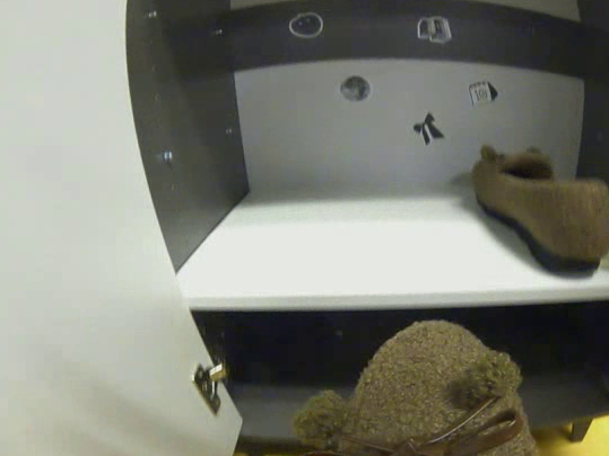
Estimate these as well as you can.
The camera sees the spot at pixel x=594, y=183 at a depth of 20.5 centimetres.
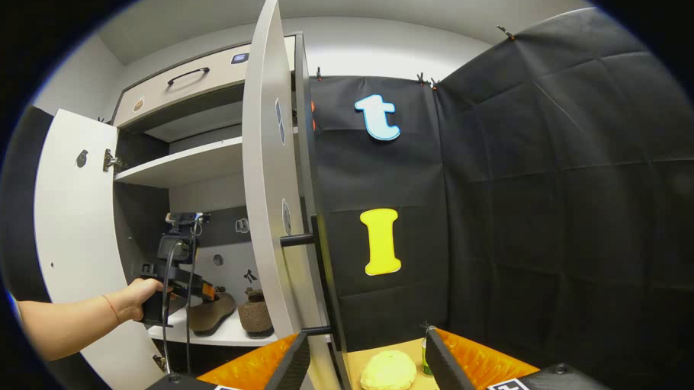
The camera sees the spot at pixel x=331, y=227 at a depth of 101.4 centimetres.
